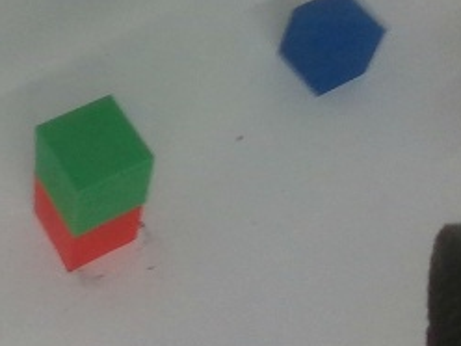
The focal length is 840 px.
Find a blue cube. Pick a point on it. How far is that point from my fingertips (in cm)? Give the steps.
Where the fingertips would meet: pixel (180, 284), depth ≈ 11.9 cm
Blue cube: pixel (333, 30), depth ≈ 60.7 cm
Forward = object depth − fingertip depth = 60.7 − 11.9 = 48.8 cm
Right of the fingertips ≈ 12.6 cm
Down from the fingertips ≈ -6.6 cm
Distance = √(forward² + right² + down²) = √(48.8² + 12.6² + (-6.6)²) = 50.8 cm
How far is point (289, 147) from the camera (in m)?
0.594
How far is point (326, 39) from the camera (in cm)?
60.4
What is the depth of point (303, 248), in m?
0.548
